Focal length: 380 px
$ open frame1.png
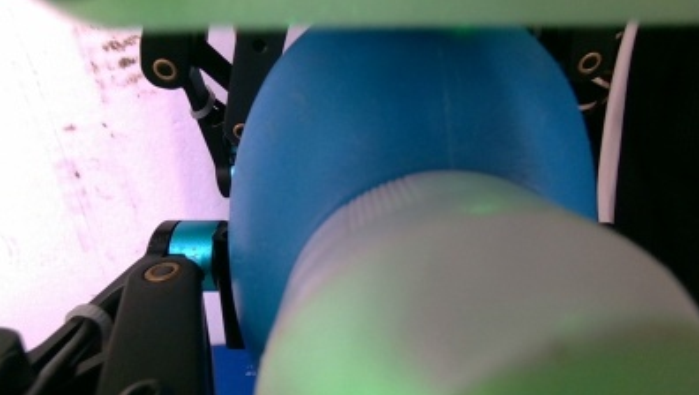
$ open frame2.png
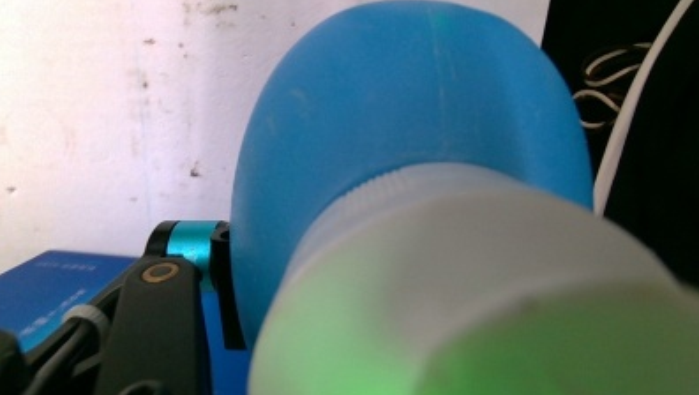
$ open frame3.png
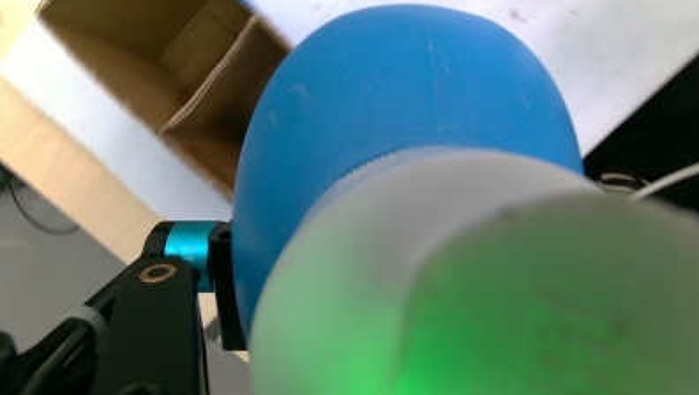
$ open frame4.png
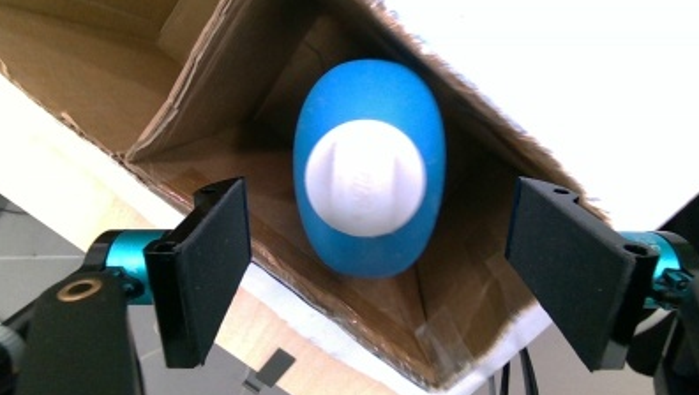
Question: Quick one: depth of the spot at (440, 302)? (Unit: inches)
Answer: 7.8

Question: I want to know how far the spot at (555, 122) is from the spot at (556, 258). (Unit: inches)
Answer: 9.0

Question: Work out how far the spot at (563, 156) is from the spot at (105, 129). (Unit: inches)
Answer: 11.4

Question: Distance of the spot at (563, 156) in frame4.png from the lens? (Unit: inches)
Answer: 11.2

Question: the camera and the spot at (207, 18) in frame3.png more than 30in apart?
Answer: no

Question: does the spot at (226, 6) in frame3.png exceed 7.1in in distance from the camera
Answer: yes

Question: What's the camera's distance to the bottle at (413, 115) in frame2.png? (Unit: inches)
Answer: 3.3

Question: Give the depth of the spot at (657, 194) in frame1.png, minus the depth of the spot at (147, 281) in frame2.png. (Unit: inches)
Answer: 9.5

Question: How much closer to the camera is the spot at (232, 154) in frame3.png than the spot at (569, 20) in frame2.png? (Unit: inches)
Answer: 1.9

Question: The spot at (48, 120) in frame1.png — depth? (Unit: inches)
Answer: 9.7

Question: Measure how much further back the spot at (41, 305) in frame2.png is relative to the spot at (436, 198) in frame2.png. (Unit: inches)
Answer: 7.2

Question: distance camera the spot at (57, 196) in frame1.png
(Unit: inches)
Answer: 10.3

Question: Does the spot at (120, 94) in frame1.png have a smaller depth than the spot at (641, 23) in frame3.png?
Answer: yes

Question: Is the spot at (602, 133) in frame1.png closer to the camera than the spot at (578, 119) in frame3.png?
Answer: yes

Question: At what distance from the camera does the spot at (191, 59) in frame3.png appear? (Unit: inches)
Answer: 15.1

